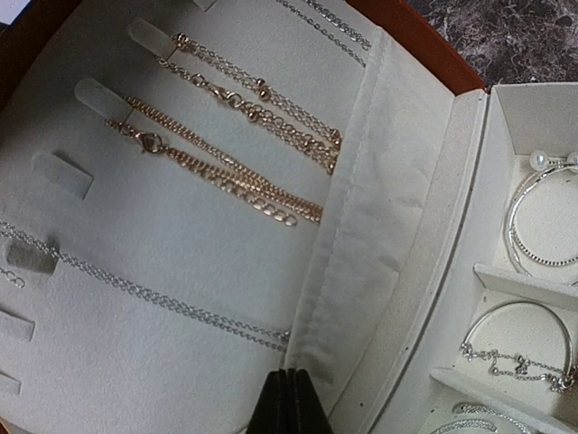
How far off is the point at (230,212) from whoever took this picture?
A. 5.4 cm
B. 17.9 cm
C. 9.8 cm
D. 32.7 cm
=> C
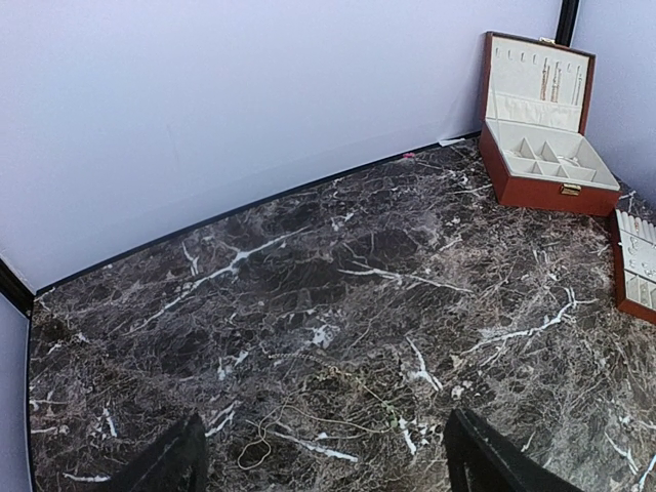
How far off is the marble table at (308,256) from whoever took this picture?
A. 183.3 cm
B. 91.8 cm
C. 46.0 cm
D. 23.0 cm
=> C
